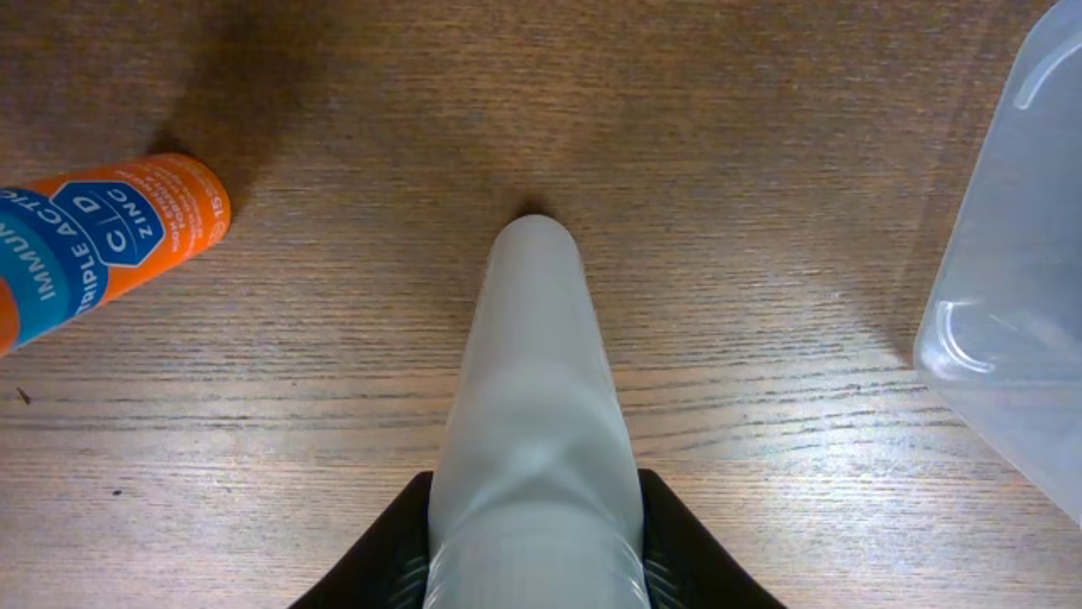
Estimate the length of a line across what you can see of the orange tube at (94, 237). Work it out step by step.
Physical size ≈ 2.7 cm
Opposite edges: (62, 175), (124, 294)
Size in pixels = √((124 − 62)² + (294 − 175)²) = 134 px
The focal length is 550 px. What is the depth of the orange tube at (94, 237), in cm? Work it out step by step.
Distance = focal length × physical size / size in pixels = 550 × 2.7 / 134 = 11.1 cm
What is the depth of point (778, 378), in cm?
17.7
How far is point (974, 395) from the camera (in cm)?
17.7
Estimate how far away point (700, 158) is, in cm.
15.1
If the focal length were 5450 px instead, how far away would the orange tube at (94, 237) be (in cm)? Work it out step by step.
Distance = focal length × physical size / size in pixels = 5450 × 2.7 / 134 = 109.8 cm
